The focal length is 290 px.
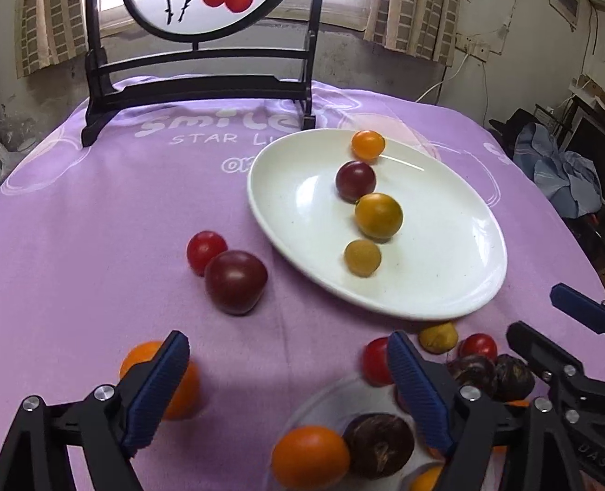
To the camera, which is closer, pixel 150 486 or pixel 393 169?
pixel 150 486

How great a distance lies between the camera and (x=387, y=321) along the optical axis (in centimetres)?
19.6

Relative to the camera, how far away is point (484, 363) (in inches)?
5.79

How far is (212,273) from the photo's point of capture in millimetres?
171

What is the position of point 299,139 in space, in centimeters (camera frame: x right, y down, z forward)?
(-0.3, -11.7, 30.2)

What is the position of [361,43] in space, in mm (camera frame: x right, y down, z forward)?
(227, -746, 849)

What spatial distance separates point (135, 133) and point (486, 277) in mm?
460

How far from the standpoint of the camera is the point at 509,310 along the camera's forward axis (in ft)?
0.710

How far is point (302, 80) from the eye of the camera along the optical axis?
0.384 meters

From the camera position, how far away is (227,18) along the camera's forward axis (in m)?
0.290

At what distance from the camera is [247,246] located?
0.227 meters

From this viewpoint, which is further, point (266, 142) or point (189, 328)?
point (266, 142)

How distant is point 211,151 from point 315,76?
0.843 metres

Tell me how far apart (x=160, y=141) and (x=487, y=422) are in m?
0.397

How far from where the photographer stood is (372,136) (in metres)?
0.308

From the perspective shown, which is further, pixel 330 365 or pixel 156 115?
pixel 156 115

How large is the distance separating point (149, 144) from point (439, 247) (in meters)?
0.357
